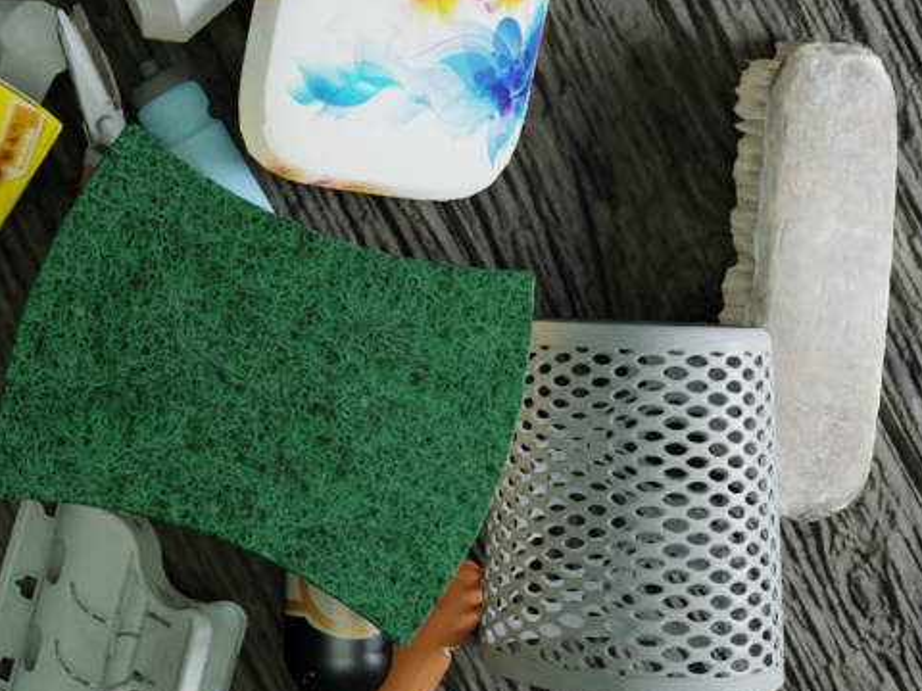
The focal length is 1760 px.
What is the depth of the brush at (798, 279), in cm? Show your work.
Edges: (822, 41), (792, 519)
Actual span across the line of sight ~ 27.1 cm
Span in the image = sqrt((822 - 792)**2 + (519 - 41)**2) = 479 px
Depth = focal length * actual span / span in the image = 1760 * 27.1 / 479 = 99.6 cm
